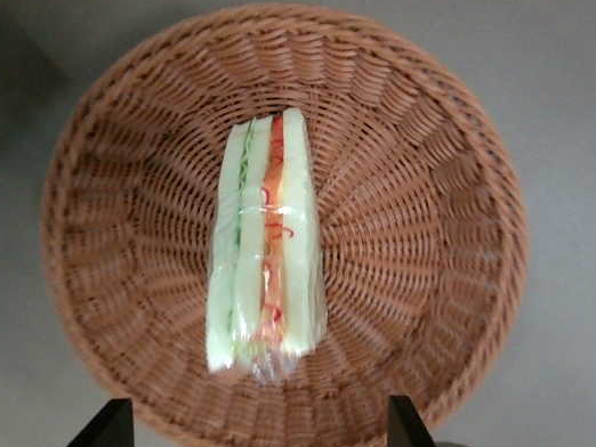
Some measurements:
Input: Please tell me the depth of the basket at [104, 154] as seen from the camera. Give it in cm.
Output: 27.8
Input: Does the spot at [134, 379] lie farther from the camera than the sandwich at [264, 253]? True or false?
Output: True.
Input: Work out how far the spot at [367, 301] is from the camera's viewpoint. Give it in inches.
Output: 12.0
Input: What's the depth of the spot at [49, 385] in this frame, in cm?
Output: 36.7
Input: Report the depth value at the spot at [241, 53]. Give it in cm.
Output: 25.9
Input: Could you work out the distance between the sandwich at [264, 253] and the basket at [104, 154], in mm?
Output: 134
